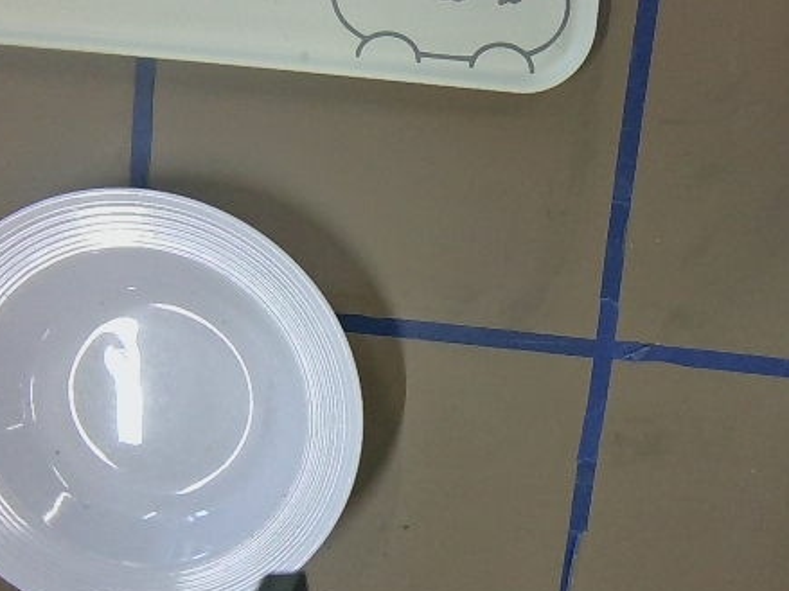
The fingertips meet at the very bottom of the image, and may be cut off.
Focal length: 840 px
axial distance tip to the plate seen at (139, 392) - 271 mm
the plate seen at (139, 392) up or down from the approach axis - down
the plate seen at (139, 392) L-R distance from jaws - 198 mm left
